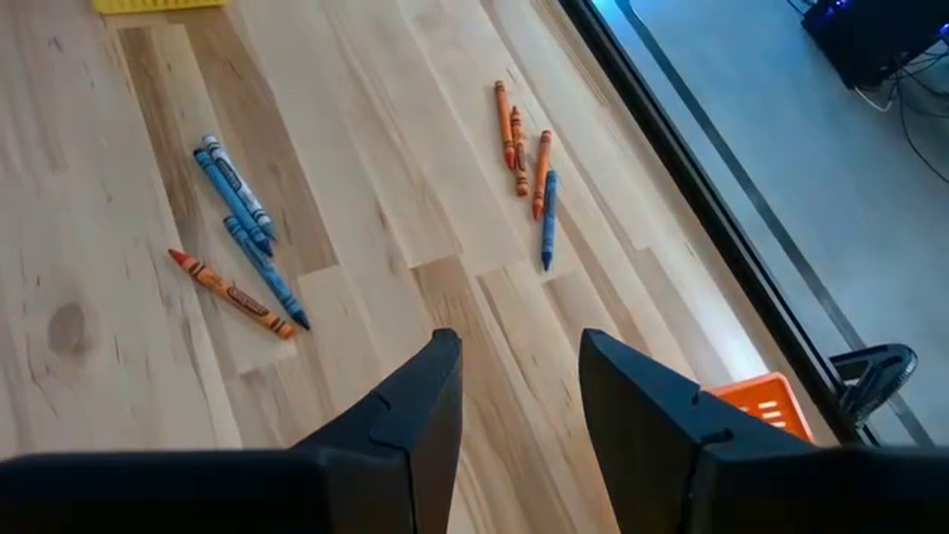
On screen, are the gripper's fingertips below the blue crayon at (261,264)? Yes.
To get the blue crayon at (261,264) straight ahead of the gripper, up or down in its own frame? Go down.
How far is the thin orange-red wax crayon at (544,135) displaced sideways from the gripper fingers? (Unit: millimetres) Maybe 43 millimetres right.
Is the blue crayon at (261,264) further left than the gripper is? Yes.
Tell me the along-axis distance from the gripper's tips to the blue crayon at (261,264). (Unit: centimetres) About 19.4 centimetres.
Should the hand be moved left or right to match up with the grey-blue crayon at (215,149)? left
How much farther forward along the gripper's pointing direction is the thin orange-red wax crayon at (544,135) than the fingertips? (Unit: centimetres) Approx. 34.3 centimetres.
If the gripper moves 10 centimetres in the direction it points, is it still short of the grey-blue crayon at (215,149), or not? Yes.
